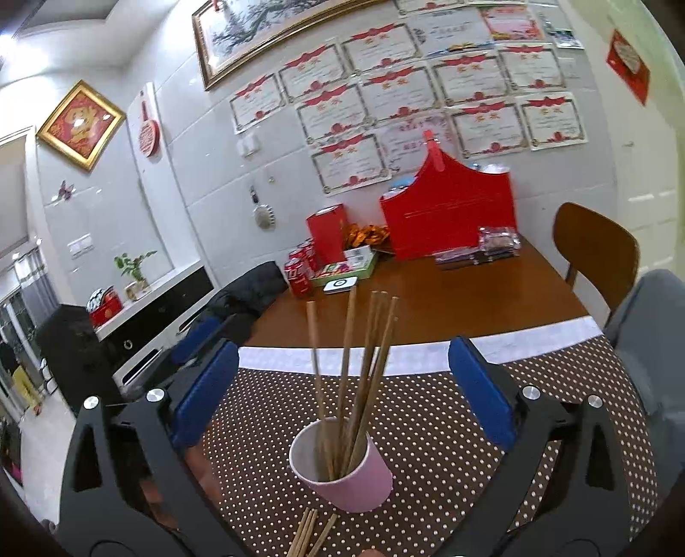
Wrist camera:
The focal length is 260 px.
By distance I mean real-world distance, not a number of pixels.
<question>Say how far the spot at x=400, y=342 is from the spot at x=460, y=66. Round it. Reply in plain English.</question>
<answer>The distance is about 91 cm.</answer>
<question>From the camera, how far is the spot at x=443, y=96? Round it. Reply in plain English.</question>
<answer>About 74 cm.</answer>
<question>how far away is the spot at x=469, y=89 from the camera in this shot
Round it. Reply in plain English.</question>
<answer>It's roughly 70 cm from the lens.</answer>
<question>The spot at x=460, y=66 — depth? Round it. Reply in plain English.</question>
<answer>It's about 67 cm away.</answer>
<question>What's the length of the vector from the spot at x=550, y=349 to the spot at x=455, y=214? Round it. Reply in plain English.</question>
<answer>Around 50 cm.</answer>
